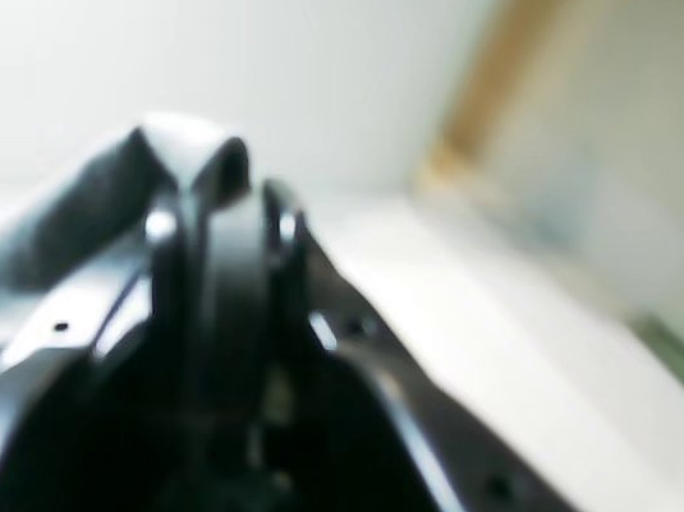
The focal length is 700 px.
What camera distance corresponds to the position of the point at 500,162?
885 millimetres

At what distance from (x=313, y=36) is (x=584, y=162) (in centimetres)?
32.5

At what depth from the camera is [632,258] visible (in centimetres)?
75.8

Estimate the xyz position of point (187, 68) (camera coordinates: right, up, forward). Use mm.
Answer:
(-142, 171, 620)

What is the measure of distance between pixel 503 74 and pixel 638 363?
1.201ft

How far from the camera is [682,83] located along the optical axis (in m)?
0.698

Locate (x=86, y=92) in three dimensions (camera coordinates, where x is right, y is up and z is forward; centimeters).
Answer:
(-22.8, 14.7, 59.2)

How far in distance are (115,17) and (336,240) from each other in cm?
32.0

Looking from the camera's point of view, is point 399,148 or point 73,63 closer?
point 73,63

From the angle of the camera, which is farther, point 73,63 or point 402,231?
point 402,231

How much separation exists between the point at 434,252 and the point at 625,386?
0.220 m

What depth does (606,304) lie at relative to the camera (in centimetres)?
75.3

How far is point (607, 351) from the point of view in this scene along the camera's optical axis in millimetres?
687

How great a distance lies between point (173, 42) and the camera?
0.597 meters

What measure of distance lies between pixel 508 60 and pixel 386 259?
0.295 meters

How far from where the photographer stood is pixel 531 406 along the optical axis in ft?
1.975

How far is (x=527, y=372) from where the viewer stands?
63.5 cm

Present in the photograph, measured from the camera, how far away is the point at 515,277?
0.758m

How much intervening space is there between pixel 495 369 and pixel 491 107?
1.244 feet

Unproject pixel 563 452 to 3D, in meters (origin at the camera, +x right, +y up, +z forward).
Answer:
(0.163, -0.150, 0.566)
